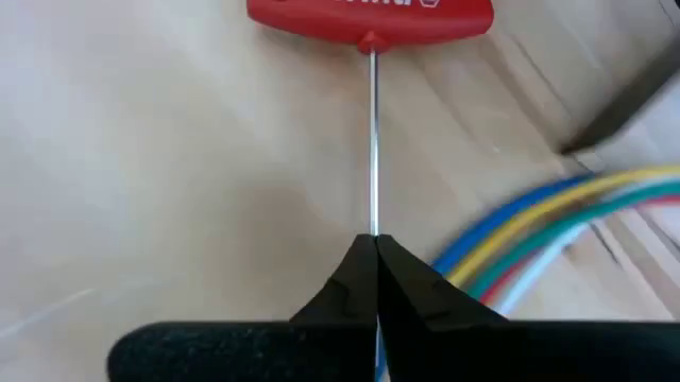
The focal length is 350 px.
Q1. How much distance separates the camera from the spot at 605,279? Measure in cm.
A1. 13 cm.

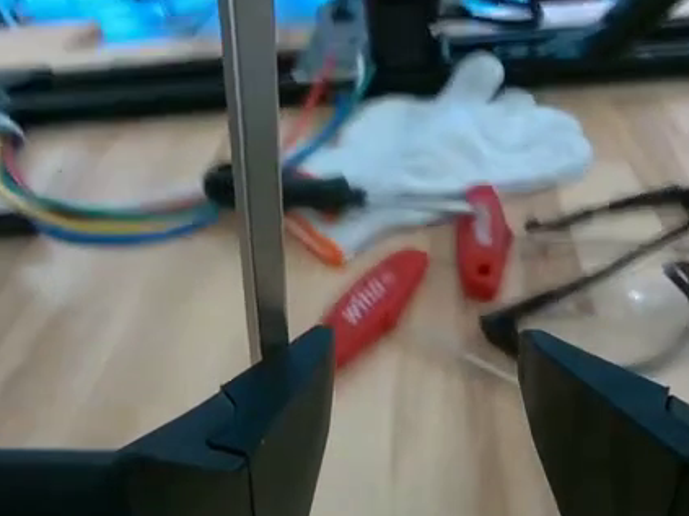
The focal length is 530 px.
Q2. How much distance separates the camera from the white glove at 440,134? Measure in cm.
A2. 31 cm.

